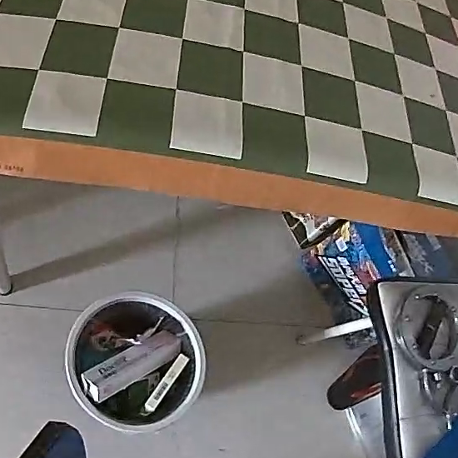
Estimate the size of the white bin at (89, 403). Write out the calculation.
Physical size ≈ 25.4 cm
Edges: (84, 310), (185, 411)
Size in pixels = √((185 − 84)² + (411 − 310)²) = 143 px
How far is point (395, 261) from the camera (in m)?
1.081
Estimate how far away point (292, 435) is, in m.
1.211
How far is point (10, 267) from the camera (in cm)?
105.3
